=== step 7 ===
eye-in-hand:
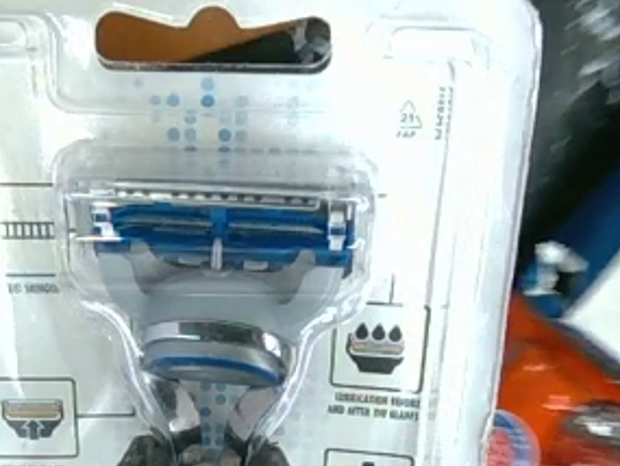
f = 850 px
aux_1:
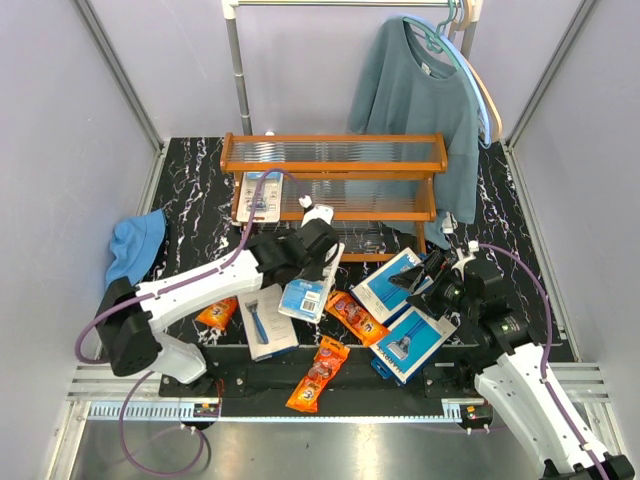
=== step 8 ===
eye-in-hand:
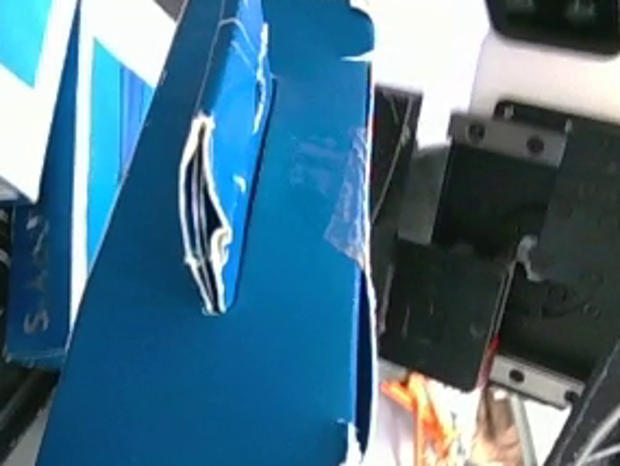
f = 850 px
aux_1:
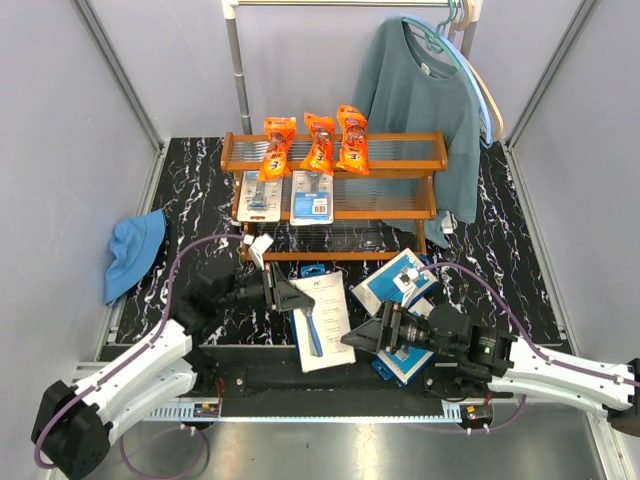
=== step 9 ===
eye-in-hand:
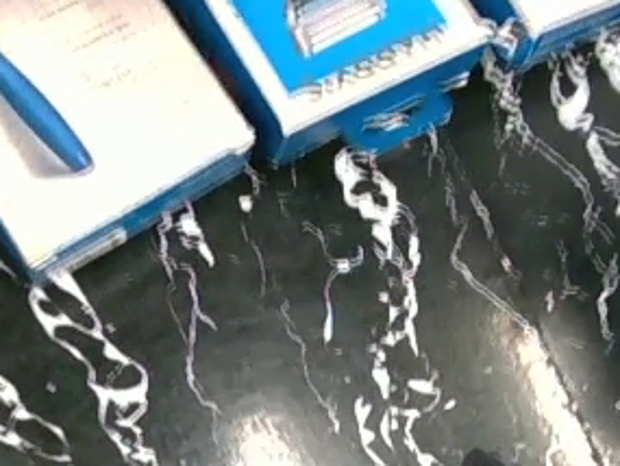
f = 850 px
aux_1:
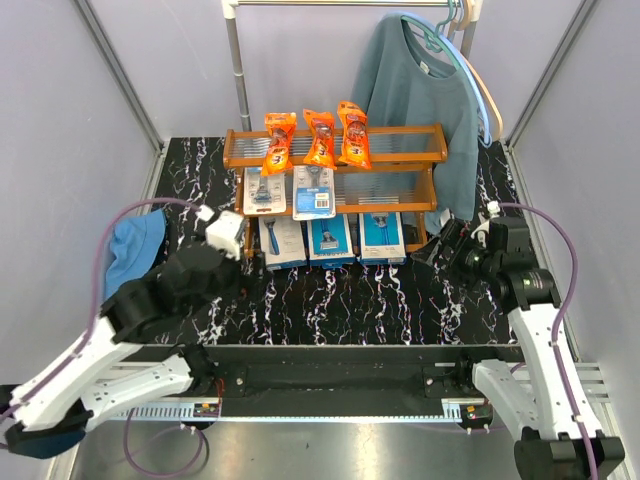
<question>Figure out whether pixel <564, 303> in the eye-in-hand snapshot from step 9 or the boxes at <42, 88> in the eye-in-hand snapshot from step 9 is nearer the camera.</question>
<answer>the boxes at <42, 88> in the eye-in-hand snapshot from step 9</answer>
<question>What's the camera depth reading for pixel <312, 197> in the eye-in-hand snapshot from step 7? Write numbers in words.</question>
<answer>thirteen centimetres</answer>
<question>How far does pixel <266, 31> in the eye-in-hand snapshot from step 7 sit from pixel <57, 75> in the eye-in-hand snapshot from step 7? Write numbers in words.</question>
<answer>three centimetres</answer>
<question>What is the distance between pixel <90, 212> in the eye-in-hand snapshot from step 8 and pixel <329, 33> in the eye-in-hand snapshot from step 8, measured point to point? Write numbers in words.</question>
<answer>twenty-three centimetres</answer>
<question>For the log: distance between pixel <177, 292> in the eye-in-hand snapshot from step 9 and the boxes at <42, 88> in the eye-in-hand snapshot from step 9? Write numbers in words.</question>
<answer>eleven centimetres</answer>
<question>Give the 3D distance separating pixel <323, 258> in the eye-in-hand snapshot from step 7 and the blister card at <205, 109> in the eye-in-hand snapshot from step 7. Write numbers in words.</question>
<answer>three centimetres</answer>
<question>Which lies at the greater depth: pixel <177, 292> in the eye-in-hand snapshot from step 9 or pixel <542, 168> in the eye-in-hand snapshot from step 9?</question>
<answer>pixel <542, 168> in the eye-in-hand snapshot from step 9</answer>
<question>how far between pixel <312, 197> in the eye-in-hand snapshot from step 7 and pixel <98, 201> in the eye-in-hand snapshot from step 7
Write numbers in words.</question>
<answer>three centimetres</answer>
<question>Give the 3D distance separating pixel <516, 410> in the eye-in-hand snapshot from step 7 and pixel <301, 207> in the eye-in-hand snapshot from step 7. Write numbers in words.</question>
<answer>thirteen centimetres</answer>
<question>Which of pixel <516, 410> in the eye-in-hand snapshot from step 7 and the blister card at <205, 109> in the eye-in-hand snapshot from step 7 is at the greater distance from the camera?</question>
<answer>pixel <516, 410> in the eye-in-hand snapshot from step 7</answer>
